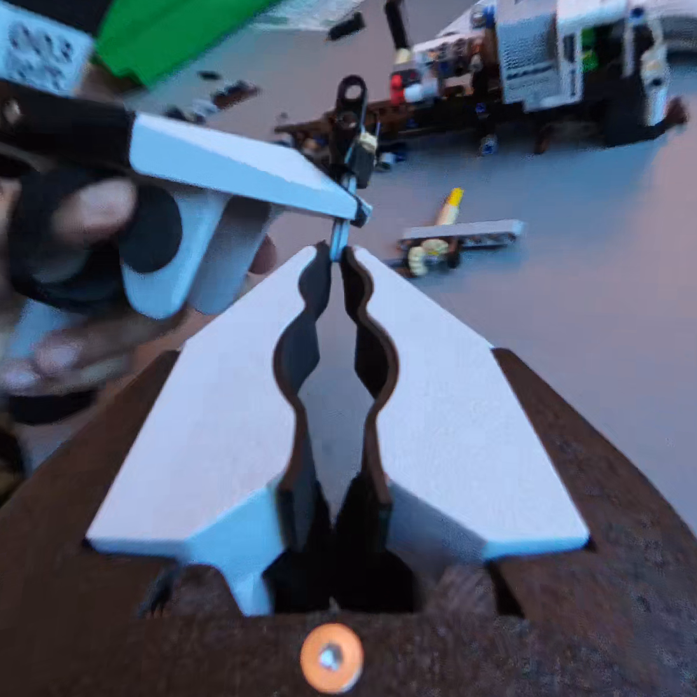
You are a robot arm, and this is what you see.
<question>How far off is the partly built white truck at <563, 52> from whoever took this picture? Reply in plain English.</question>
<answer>The z-distance from the camera to the partly built white truck at <563, 52> is 20 cm.</answer>
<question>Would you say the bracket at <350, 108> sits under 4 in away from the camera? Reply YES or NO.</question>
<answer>NO.</answer>
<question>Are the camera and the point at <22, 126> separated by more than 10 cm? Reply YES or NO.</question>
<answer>YES.</answer>
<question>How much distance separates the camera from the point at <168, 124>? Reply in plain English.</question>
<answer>From the viewpoint of this photo, the point at <168, 124> is 14 cm away.</answer>
